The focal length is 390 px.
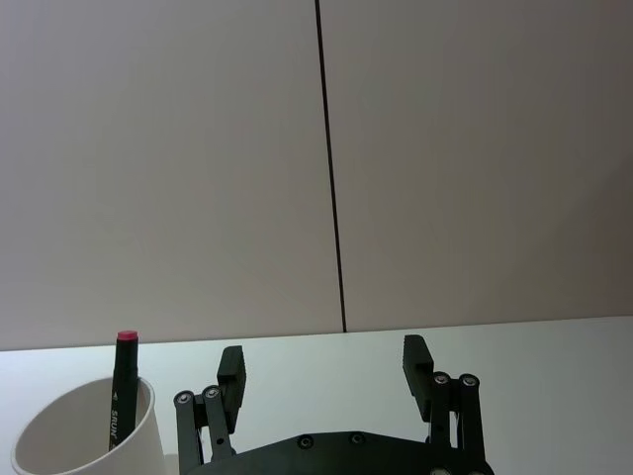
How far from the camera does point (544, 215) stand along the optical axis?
1.423 ft

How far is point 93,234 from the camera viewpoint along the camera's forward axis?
1.570ft

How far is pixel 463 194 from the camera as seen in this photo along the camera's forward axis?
43.1 cm

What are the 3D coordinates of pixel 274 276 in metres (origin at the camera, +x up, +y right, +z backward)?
(-0.048, -0.050, -0.489)

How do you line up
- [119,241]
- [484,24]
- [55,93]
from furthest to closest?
[119,241] > [55,93] > [484,24]

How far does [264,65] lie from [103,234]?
28.3 cm

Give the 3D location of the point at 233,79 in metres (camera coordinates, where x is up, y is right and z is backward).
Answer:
(0.163, -0.083, -0.398)

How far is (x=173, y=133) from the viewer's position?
423 millimetres

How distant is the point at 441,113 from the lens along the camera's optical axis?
398 millimetres

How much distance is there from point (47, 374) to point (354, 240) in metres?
0.427

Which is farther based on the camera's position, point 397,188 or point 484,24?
point 397,188

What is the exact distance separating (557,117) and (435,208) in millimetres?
149

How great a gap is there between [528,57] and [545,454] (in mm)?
368

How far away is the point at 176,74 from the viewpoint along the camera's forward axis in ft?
1.310

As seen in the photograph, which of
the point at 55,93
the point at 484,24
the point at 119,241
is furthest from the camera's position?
the point at 119,241

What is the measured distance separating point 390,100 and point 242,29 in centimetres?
16.2

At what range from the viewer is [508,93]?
1.263 feet

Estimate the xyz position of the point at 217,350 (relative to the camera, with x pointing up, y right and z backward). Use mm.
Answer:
(-148, -128, -509)

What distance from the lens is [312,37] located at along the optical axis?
37.8 cm

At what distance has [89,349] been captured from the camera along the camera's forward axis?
21.03 inches

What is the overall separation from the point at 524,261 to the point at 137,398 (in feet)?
1.411

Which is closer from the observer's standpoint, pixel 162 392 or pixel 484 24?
pixel 484 24

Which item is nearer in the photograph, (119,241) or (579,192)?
(579,192)
